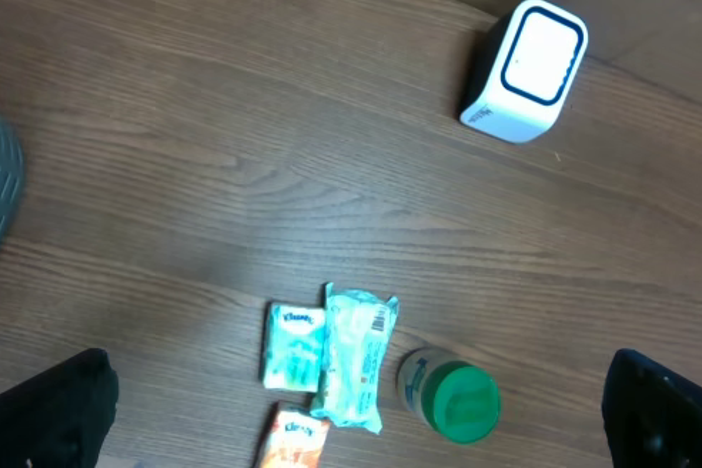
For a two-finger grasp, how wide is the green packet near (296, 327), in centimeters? 5.1 cm
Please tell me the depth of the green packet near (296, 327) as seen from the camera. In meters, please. 0.419 m
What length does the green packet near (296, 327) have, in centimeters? 7.4 cm
